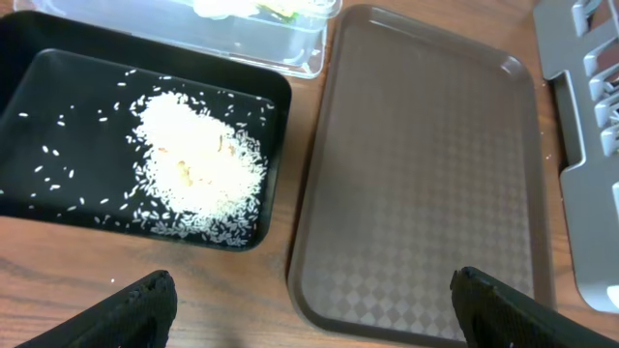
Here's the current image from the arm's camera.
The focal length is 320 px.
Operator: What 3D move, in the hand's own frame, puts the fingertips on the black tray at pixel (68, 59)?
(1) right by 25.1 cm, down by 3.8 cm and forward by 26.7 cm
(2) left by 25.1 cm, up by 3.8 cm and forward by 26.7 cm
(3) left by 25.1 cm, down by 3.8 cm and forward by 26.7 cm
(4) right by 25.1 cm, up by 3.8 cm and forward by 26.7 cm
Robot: (2)
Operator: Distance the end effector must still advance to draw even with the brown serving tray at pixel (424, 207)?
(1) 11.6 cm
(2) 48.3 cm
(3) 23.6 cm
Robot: (3)
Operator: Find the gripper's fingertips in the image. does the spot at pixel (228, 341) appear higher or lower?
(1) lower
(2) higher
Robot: (1)
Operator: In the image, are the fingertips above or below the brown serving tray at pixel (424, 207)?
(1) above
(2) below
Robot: (2)
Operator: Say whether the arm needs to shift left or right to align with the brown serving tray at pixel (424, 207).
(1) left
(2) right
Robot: (2)
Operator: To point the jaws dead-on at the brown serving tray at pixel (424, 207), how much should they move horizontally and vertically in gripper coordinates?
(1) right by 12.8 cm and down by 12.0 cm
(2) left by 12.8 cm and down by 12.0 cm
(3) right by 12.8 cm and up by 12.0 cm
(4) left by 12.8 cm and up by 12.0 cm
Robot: (1)
